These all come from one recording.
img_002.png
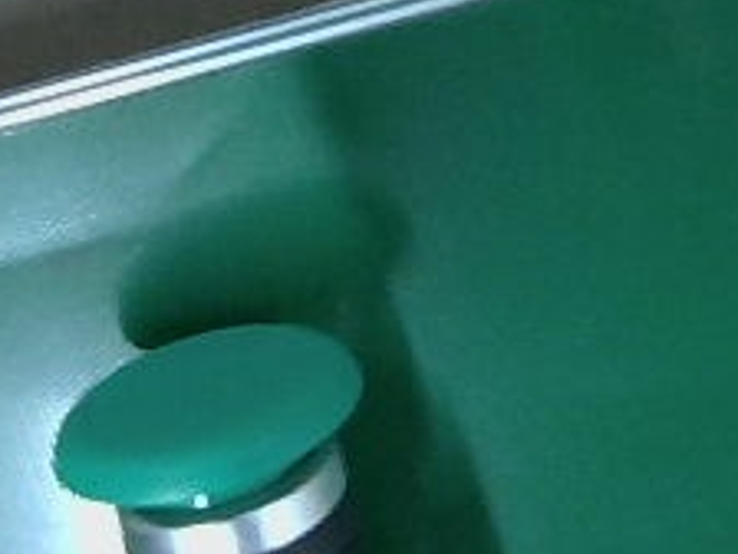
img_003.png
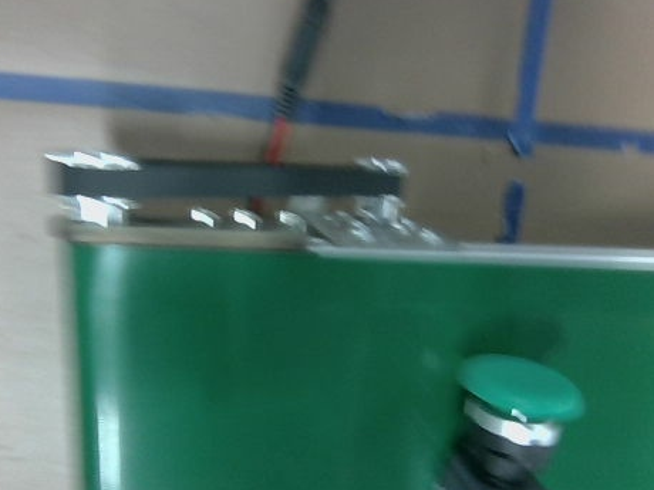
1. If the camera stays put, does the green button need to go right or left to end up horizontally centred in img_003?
Left.
